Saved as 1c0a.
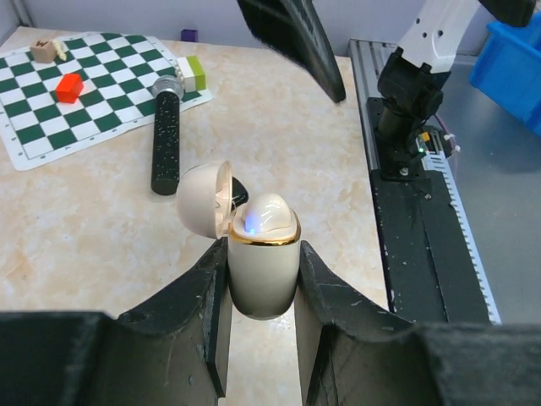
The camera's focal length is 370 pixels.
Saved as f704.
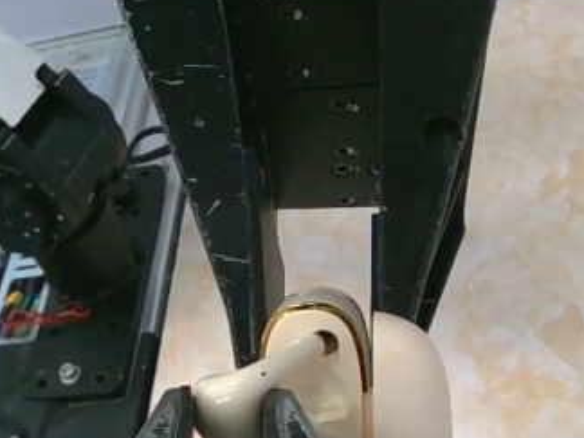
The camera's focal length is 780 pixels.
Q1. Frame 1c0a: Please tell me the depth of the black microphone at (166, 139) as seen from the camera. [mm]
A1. 537 mm

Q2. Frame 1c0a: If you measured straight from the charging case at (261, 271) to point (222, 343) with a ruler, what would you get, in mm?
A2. 25 mm

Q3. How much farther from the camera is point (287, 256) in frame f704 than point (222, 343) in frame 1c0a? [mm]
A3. 411 mm

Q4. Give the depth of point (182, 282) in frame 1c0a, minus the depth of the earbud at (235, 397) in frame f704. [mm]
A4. -42 mm

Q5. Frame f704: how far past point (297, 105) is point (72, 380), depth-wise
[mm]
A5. 283 mm

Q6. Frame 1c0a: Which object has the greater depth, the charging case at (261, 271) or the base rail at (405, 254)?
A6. the base rail

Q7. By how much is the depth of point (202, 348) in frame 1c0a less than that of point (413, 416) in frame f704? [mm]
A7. 71 mm

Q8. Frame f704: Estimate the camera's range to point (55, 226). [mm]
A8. 444 mm

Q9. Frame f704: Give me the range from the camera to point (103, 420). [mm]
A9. 458 mm

